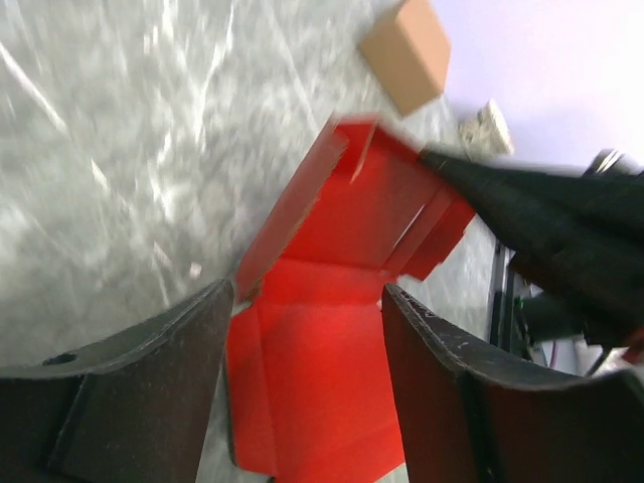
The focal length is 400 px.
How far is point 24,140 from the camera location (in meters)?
0.143

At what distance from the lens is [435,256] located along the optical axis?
11.19 inches

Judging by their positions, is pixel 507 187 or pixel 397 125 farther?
pixel 397 125

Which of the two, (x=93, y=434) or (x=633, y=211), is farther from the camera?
(x=633, y=211)

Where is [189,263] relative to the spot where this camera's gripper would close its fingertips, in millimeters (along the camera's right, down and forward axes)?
(-54, -9, 31)

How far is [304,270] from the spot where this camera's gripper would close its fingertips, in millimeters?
78

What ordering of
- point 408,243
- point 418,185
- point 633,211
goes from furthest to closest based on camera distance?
point 408,243 > point 418,185 > point 633,211

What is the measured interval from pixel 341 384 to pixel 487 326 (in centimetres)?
28.4

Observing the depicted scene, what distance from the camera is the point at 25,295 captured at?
12.9cm

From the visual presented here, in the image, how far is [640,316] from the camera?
0.132 meters

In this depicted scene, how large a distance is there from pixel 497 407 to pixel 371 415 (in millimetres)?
198

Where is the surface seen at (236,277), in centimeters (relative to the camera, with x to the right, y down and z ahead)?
(-3.9, 1.6, 18.6)

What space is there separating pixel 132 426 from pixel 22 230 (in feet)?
0.319

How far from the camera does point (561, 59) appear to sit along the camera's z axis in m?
0.589

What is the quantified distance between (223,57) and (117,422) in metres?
0.230

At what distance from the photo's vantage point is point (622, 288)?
0.139 meters

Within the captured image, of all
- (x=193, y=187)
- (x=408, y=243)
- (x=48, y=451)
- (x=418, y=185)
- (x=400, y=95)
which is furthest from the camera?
(x=400, y=95)

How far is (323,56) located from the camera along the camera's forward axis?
0.349 m

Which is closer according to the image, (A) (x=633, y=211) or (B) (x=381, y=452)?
(A) (x=633, y=211)

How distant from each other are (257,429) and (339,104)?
10.57 inches

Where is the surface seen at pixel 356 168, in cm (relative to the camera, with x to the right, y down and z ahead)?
(1.4, -3.0, 15.7)

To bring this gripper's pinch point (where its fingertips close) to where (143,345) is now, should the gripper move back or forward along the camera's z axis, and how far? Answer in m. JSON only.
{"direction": "back", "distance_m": 0.064}

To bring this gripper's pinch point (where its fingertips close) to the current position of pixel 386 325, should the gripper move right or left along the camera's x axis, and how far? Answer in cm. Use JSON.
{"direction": "right", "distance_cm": 2.9}

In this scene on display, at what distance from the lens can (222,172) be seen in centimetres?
21.3

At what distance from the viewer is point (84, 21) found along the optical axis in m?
0.177

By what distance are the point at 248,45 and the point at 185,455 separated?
25.2cm

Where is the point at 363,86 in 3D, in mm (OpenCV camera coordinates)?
(43, -158, 394)
